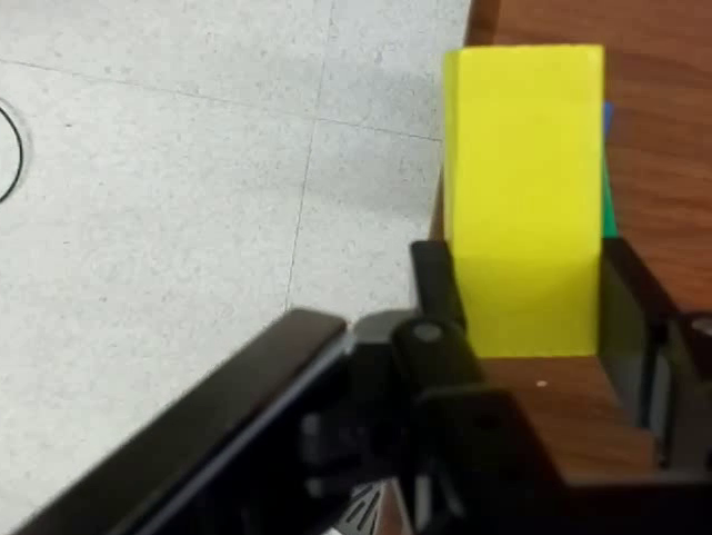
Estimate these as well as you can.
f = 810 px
required jaw opening for the yellow block: 1 inch
